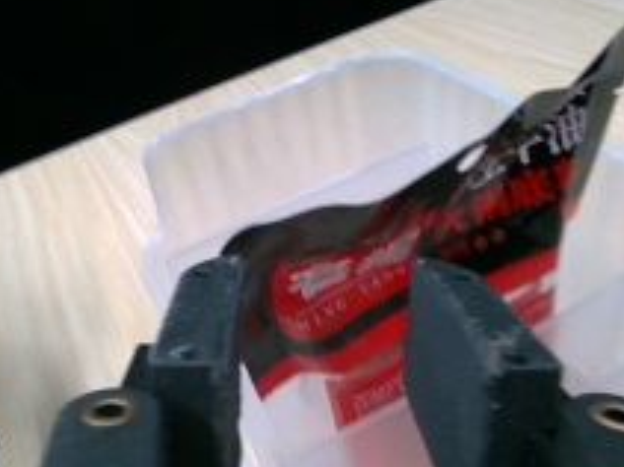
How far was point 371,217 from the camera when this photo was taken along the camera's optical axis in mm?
140

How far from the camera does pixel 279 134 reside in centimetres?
28.8

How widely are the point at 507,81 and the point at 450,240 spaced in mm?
305

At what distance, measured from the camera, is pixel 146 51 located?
0.997m

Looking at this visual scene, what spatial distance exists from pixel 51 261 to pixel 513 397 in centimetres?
34.3

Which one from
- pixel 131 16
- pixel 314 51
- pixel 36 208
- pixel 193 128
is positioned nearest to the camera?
pixel 193 128

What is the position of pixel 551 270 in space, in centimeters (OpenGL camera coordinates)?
(6.7, -1.1, -18.6)

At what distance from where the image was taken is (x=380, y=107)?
0.300 m

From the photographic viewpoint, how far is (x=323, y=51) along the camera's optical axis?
528 mm

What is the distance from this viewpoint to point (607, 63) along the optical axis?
157 millimetres

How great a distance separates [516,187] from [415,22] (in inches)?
15.91

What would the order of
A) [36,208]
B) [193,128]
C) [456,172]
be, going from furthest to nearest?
[36,208] → [193,128] → [456,172]

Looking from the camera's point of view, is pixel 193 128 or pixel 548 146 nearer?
pixel 548 146

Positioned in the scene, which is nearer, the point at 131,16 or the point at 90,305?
the point at 90,305

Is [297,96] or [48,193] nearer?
[297,96]

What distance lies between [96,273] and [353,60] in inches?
7.06

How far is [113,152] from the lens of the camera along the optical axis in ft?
1.481

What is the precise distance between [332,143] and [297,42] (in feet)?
2.787

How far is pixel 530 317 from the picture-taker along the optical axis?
192 mm

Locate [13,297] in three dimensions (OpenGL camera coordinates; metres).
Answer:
(-0.167, -0.035, -0.346)

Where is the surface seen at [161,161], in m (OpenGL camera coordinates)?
(-0.063, 0.030, -0.266)

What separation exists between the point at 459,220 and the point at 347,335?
4.1cm

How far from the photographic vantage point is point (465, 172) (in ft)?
0.510
